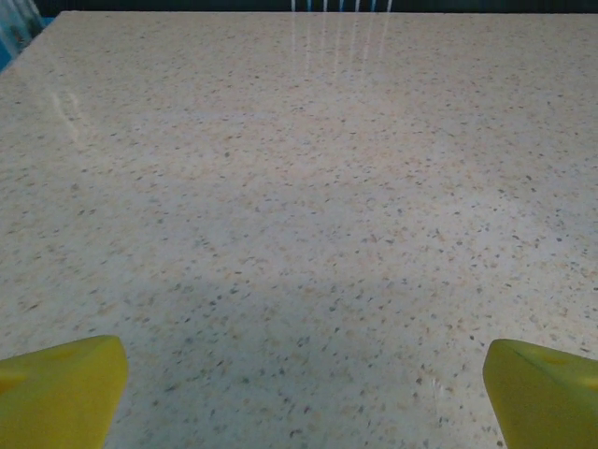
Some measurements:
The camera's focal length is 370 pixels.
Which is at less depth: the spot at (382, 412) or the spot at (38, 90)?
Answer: Closer: the spot at (382, 412)
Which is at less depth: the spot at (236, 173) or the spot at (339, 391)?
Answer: Closer: the spot at (339, 391)
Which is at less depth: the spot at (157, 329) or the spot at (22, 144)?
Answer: Closer: the spot at (157, 329)
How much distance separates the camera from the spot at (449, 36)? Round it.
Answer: Roughly 15 inches.
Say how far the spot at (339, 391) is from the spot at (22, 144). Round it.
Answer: Looks like 11 inches.
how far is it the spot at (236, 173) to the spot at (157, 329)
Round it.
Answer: 5 inches
